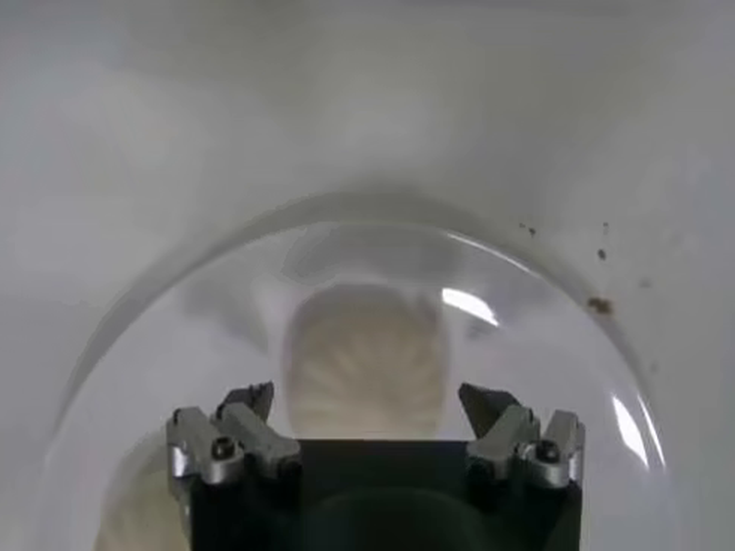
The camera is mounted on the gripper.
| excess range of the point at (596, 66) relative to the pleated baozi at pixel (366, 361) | 4.5 cm |
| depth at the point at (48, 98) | 25.3 cm |
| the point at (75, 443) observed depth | 22.1 cm |
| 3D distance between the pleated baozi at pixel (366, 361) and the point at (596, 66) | 22.4 cm |
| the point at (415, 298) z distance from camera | 26.3 cm |
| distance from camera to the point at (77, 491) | 22.2 cm |
